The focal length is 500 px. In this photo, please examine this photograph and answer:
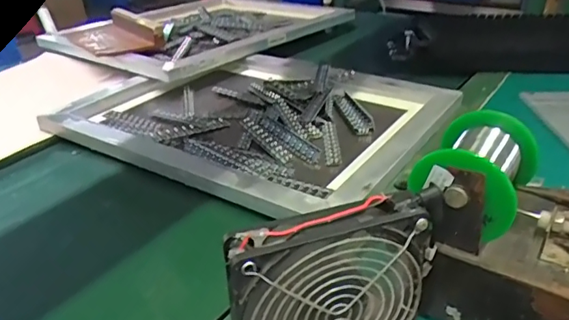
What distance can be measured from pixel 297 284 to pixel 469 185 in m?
0.128

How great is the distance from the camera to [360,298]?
1.001ft

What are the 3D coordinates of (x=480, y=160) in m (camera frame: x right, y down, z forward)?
(0.120, 0.001, 0.307)

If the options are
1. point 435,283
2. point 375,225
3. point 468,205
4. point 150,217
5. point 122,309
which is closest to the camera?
point 375,225

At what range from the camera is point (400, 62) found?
93.5 cm

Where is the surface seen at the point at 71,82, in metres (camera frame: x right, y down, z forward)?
(-0.374, -0.136, 0.884)

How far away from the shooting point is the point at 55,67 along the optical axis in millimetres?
917

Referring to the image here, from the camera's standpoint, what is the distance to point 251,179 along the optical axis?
1.705ft

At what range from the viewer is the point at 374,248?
28.6 centimetres

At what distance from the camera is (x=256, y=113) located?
2.264 ft

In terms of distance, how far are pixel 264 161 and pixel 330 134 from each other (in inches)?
4.36

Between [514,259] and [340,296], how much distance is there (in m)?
0.127

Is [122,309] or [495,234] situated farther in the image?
[122,309]

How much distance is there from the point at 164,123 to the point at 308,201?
276 mm

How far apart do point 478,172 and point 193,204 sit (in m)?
0.316

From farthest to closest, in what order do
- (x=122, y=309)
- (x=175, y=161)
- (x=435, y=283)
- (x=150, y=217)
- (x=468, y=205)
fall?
(x=175, y=161), (x=150, y=217), (x=122, y=309), (x=435, y=283), (x=468, y=205)

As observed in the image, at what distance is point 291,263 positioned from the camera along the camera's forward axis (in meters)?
0.273

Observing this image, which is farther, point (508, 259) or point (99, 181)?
point (99, 181)

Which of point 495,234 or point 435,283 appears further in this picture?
point 435,283

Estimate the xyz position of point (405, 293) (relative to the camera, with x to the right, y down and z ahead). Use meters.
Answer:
(0.076, 0.084, 0.315)

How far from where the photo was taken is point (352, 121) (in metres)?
0.667

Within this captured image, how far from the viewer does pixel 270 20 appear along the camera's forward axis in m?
1.226

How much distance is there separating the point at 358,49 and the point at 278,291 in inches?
33.53
